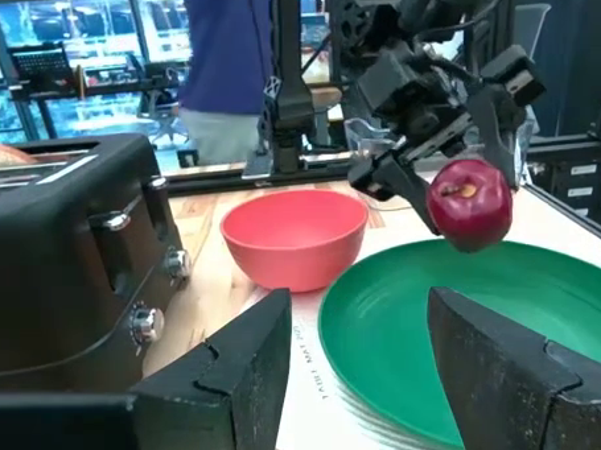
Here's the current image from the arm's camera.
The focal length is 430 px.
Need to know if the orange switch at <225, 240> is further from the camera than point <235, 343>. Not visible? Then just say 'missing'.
missing
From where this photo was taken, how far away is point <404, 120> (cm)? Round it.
37 cm
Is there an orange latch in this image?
nope
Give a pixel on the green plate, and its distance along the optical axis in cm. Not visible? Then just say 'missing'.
<540, 292>, 38 cm
